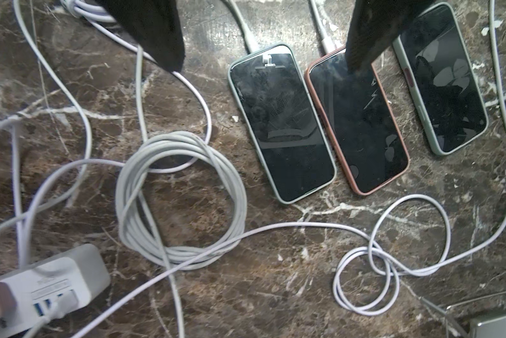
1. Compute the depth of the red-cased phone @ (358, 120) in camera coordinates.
0.240 m
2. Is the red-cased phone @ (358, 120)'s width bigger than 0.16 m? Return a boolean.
False
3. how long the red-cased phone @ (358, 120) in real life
0.151 m
